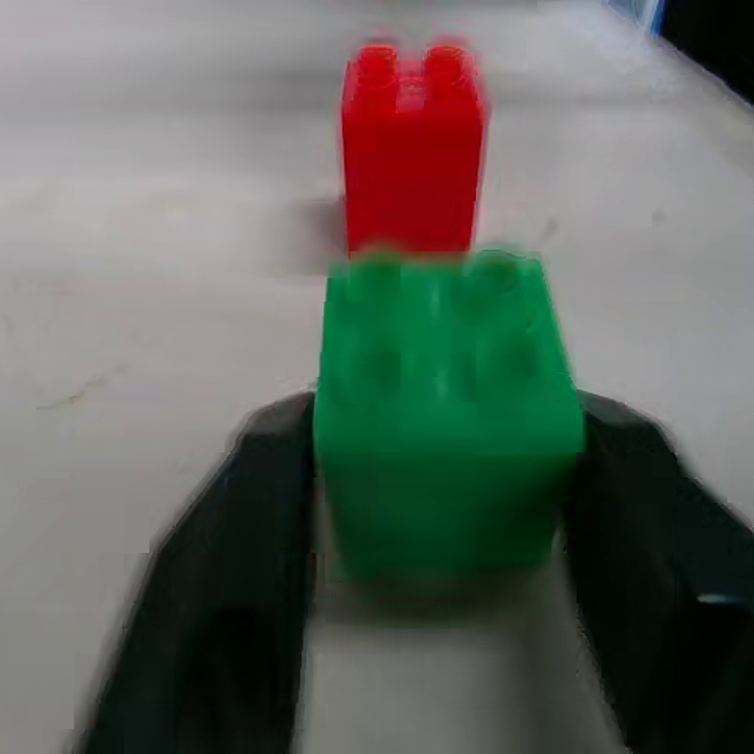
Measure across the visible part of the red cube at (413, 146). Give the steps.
Actual size ≈ 3.0 cm
Edges: (342, 148), (484, 146)
Apparent size = √((484 - 342)² + (148 - 146)²) = 142 px
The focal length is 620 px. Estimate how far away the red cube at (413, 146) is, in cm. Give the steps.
Distance from the camera = focal length · actual size / apparent size = 620 · 3.0 / 142 = 13.1 cm
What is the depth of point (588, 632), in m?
0.080
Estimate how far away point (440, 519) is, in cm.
8.5
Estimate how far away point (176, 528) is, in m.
0.068
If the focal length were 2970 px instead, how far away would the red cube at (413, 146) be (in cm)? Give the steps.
Distance from the camera = focal length · actual size / apparent size = 2970 · 3.0 / 142 = 62.7 cm
